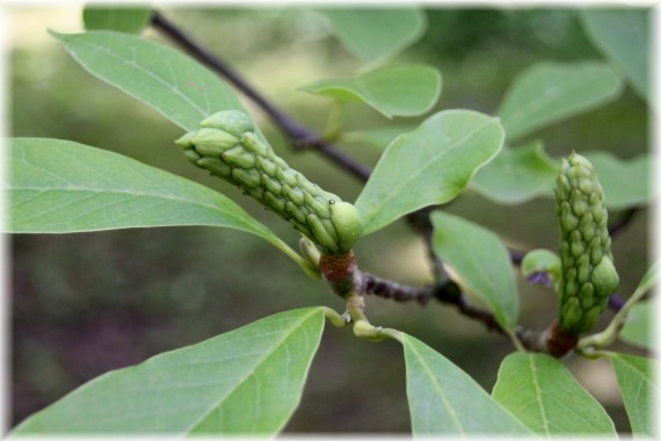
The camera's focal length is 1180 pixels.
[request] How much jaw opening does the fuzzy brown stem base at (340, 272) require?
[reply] About 0.010 m.
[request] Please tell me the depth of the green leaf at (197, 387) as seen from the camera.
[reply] About 0.296 m.
